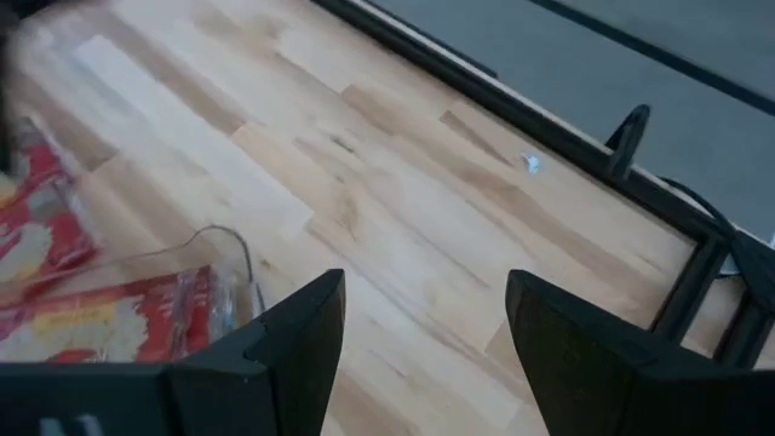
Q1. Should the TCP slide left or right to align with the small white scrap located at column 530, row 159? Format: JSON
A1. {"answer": "right"}

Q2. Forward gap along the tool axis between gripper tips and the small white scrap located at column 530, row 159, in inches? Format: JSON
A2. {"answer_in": 13.4}

